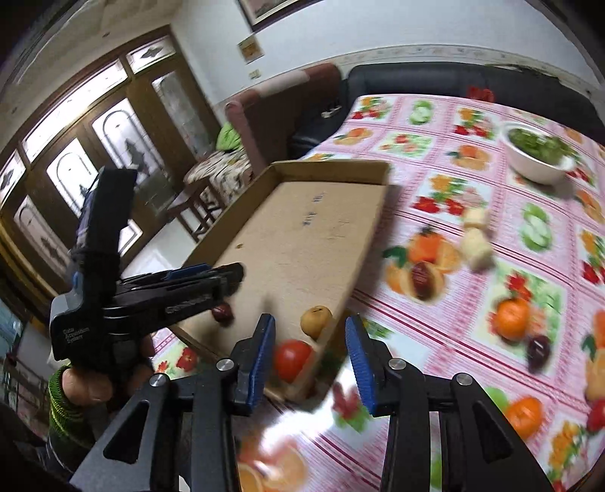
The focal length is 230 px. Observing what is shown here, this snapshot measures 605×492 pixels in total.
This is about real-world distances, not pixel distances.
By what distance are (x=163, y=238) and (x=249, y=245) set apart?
2.69 m

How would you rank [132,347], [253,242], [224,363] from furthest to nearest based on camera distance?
[253,242] → [132,347] → [224,363]

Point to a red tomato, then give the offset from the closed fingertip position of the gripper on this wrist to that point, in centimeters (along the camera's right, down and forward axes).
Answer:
(291, 360), offset (-1.4, 3.7, 3.1)

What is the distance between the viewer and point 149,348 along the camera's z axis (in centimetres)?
12.8

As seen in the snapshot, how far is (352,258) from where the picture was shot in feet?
0.79

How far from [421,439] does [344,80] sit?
1882 mm

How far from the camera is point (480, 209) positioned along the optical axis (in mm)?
194

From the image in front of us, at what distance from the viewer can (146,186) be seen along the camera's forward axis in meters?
2.29

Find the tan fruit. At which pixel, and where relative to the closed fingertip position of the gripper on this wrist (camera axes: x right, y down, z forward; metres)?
(316,322), offset (0.005, 0.012, 0.051)

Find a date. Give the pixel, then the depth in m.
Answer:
(422, 280), 0.183 m

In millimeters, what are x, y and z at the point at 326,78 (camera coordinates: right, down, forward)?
(130, -1331, 1316)

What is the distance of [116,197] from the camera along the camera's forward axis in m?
0.10

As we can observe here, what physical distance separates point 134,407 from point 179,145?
10.698 ft

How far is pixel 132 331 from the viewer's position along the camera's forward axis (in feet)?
0.31

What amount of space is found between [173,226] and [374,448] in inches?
116.71

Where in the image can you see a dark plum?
(539, 350)

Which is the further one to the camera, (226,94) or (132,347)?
(226,94)

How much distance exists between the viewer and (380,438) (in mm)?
127

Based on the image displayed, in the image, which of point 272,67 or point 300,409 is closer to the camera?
point 300,409

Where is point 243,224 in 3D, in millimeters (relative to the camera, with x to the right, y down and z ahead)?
(-99, -54, 342)

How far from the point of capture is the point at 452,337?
0.517ft
